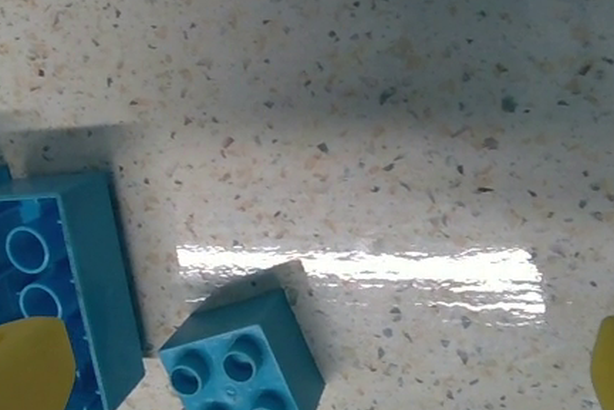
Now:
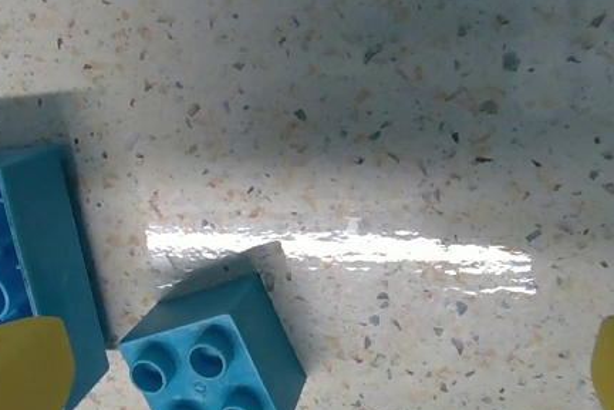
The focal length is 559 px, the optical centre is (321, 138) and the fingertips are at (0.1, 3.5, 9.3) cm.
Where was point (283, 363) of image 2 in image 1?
[305, 371]
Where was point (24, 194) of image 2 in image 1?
[78, 215]
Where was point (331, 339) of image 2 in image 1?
[348, 349]
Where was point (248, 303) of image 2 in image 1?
[273, 316]
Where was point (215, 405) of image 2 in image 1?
[244, 407]
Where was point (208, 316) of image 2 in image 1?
[239, 327]
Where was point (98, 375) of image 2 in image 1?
[135, 381]
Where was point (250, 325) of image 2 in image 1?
[276, 335]
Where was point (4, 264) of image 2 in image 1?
[58, 278]
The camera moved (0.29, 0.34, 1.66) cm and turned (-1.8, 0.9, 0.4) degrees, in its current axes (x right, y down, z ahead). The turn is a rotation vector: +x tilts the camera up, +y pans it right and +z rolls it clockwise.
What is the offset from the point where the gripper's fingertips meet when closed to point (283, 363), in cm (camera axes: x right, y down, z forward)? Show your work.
Same point in image 1: (305, 371)
Lens distortion: small
Corrected for the turn = (305, 371) rotated by (1.8, -0.9, -0.4) degrees = (298, 351)
Disparity in x = 298 - 283 = 15 px
Pixels from centre = 298 - 321 = -23 px
Depth = (focal length × move right - pixels from centre × move ahead) / disparity = (559 × 0.29 - (-23) × 1.66) / 15 = (162.11 - (-38.18)) / 15 = 200.29 / 15 = 13.4 cm
Right of the camera = (x - centre x) × depth / focal length = (283 - 321) × 13.4 / 559 = -0.9 cm
Down from the camera = (y - centre y) × depth / focal length = (363 - 138) × 13.4 / 559 = 5.4 cm
From the fingertips = (right, down, depth) - fingertips = (-0.9, 5.4, 13.4) - (0.1, 3.5, 9.3) = (-1.0, 1.9, 4.1) cm
Between the fingers? no
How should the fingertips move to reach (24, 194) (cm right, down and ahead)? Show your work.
Same point in image 1: (78, 215)
Lens distortion: small
Corrected for the turn = (78, 215) rotated by (1.8, -0.9, -0.4) degrees = (69, 199)
Disparity in x = 69 - 24 = 45 px
Pixels from centre = 69 - 321 = -252 px
Depth = (focal length × move right - pixels from centre × move ahead) / disparity = (559 × 0.29 - (-252) × 1.66) / 45 = (162.11 - (-418.32)) / 45 = 580.43 / 45 = 12.9 cm
Right of the camera = (x - centre x) × depth / focal length = (24 - 321) × 12.9 / 559 = -6.9 cm
Down from the camera = (y - centre y) × depth / focal length = (194 - 138) × 12.9 / 559 = 1.3 cm
From the fingertips = (right, down, depth) - fingertips = (-6.9, 1.3, 12.9) - (0.1, 3.5, 9.3) = (-7.0, -2.2, 3.6) cm
Between the fingers? no
